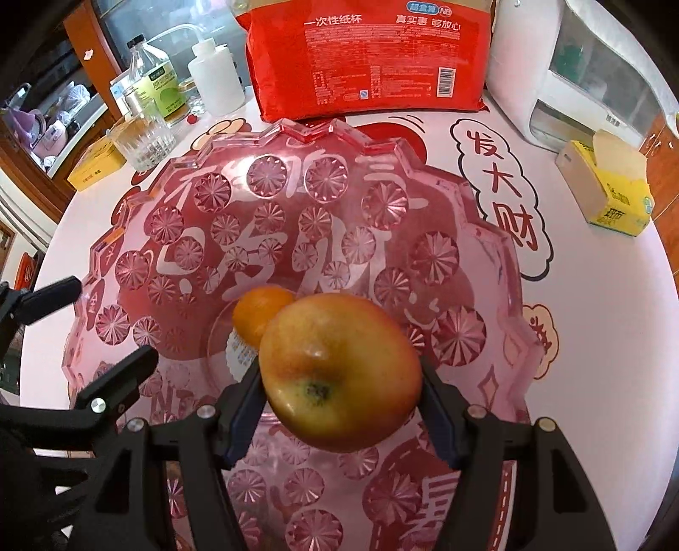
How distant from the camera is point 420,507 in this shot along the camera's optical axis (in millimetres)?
77

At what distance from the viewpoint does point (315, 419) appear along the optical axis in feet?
0.263

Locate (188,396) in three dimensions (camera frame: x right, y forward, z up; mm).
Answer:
(-110, 153, -75)

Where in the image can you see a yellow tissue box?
(610,198)

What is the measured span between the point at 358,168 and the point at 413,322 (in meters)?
0.097

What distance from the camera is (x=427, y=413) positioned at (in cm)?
8.5

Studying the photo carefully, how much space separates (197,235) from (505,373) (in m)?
0.211

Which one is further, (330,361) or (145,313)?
(145,313)

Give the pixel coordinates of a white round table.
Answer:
(594, 317)

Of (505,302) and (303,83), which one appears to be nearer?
(505,302)

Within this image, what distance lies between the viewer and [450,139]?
0.230 metres

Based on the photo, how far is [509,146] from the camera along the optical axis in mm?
225

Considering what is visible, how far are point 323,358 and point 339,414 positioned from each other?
2.0 centimetres

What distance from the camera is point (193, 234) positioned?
0.560ft

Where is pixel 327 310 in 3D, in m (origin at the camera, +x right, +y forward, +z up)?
(-0.004, 0.086, -0.006)

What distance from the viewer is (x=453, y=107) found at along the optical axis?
24.1 centimetres

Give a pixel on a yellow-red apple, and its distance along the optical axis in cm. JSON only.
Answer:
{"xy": [340, 373], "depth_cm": 7.9}

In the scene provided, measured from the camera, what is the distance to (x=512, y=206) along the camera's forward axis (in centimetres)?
19.3

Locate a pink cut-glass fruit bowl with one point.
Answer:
(140, 221)

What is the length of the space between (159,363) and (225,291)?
78 mm
